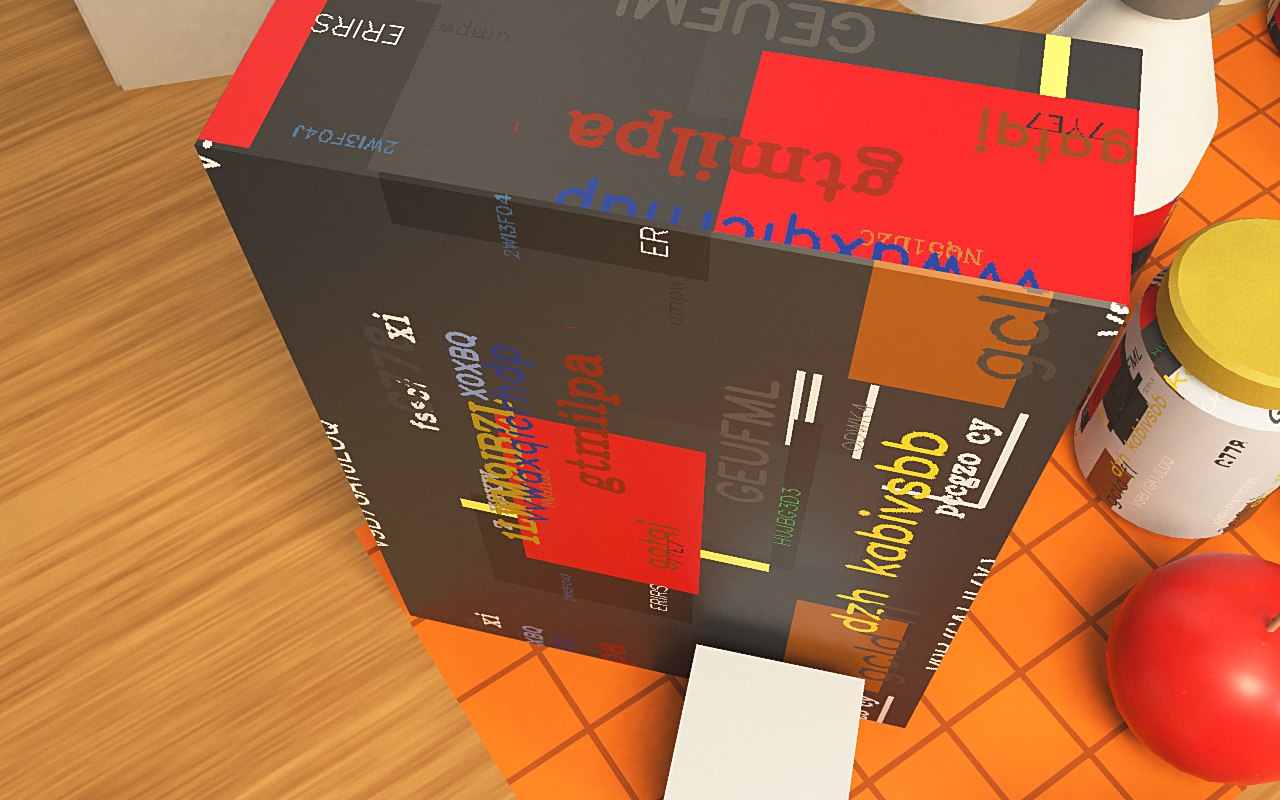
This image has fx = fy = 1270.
In the comparison between the box located at <686, 305> and point <364, 450>, the closer to the camera is the box located at <686, 305>.
Weighing point <1234, 267> against point <971, 328> for camera distance, the nearer is point <971, 328>.
As the crow flies, point <505, 577> to the box located at <686, 305> is 16.2 centimetres.
The range from the camera to point <763, 678> is 36.0 centimetres.
A straight line from point <364, 450> to point <817, 757> would be 14.8 centimetres long.
Between point <763, 678> and point <1234, 267>, the distance is 18.1 centimetres.
